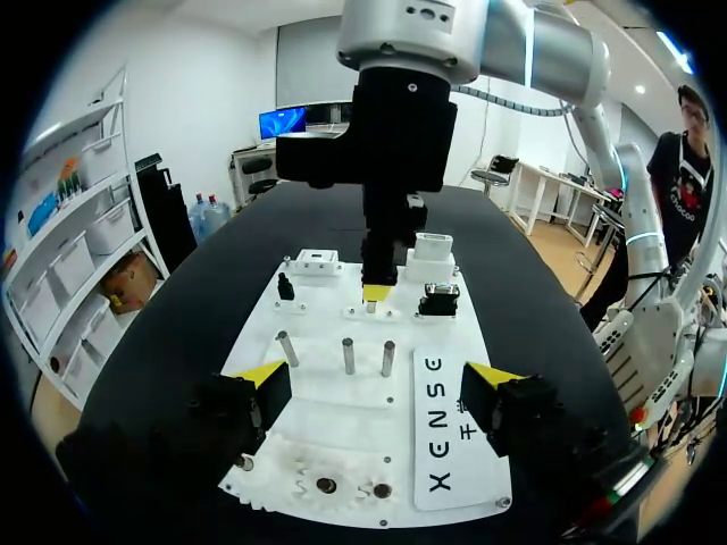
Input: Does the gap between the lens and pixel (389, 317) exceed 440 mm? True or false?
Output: False
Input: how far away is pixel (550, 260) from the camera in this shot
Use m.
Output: 1.804 m from the camera.
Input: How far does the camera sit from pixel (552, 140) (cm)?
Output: Roughly 171.2 cm from the viewpoint.
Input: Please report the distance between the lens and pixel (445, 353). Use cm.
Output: About 21.1 cm from the camera.
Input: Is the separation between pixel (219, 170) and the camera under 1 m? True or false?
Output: False
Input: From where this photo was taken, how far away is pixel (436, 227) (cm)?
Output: I'd estimate 45.1 cm.
